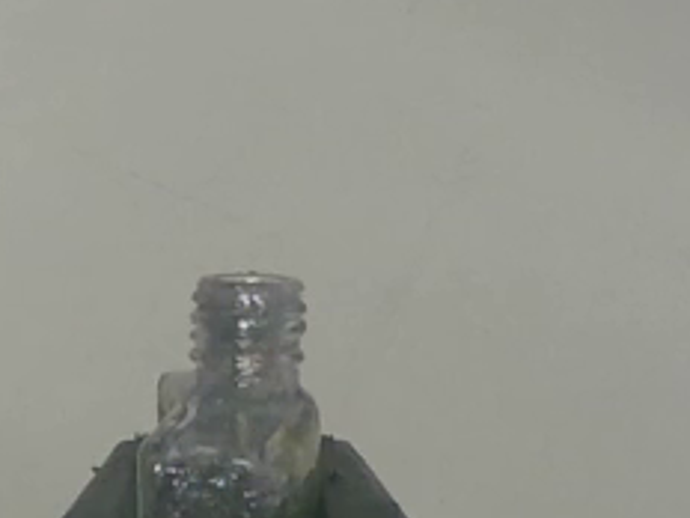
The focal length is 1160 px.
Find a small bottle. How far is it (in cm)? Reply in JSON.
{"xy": [227, 462], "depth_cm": 11.5}
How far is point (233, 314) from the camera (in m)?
0.121
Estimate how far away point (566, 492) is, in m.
0.527
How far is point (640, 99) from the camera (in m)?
0.609
